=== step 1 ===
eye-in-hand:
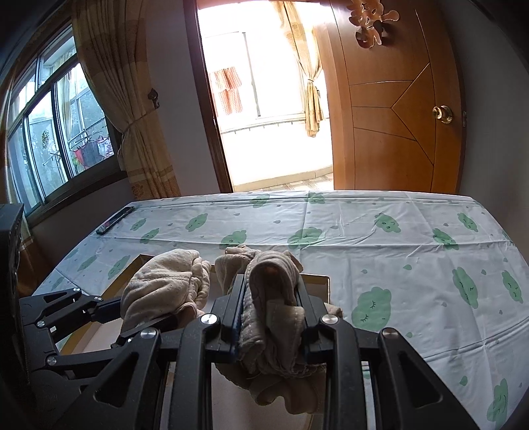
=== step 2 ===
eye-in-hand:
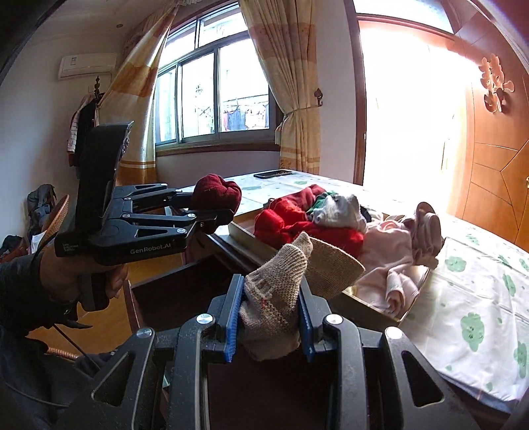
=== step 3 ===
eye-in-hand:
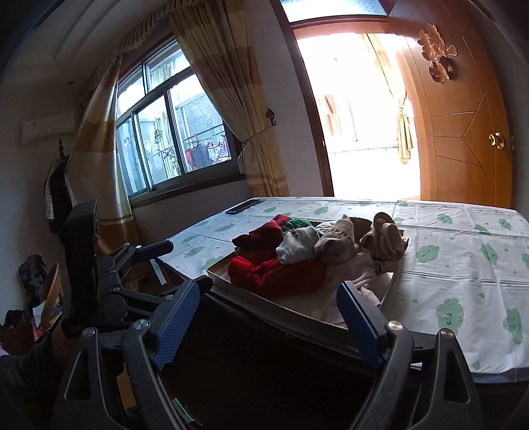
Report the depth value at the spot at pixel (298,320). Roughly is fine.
220 millimeters

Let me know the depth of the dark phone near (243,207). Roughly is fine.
849 millimeters

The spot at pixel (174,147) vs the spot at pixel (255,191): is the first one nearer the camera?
no

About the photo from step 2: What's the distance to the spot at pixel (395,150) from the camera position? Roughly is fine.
982 millimeters

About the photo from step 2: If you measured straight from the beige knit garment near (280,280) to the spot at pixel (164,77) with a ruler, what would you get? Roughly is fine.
2428 millimeters

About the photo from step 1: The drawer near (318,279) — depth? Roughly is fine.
201 millimeters

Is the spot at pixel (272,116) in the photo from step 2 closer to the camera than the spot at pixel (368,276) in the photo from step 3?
no

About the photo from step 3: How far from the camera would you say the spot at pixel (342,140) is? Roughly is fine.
2090 millimeters

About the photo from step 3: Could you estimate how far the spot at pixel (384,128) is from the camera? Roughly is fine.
1865 millimeters

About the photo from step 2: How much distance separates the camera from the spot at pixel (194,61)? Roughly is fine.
1308 millimeters

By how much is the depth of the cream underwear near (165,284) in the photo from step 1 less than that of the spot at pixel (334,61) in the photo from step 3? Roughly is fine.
1539 millimeters

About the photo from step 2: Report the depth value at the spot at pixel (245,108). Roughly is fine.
1349 millimeters

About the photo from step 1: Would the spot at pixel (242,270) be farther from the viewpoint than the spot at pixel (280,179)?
no

